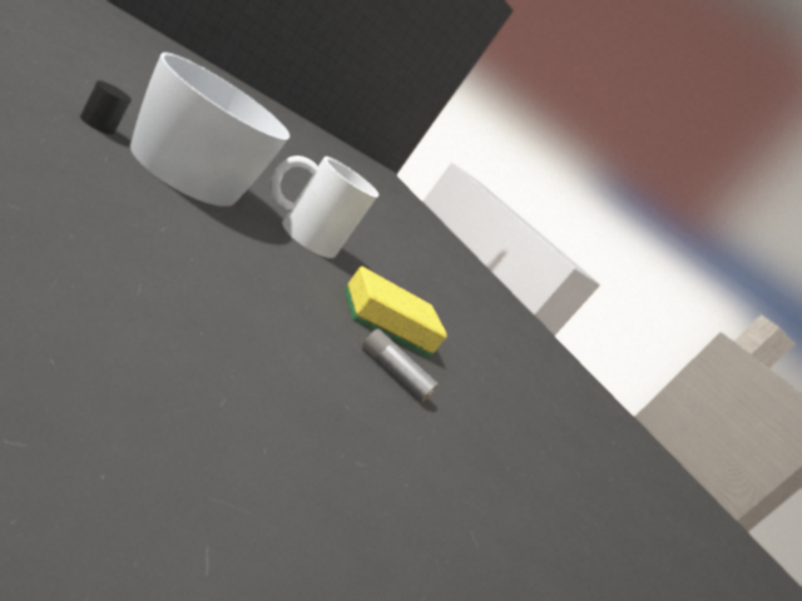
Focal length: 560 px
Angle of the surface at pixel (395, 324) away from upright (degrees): 1°
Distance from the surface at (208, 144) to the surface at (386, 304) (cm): 21.2 centimetres
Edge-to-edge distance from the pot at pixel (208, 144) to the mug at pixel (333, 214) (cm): 1.3 centimetres
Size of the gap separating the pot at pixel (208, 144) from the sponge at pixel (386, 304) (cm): 13.5 centimetres
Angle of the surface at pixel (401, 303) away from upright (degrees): 89°
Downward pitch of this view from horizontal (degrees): 17°
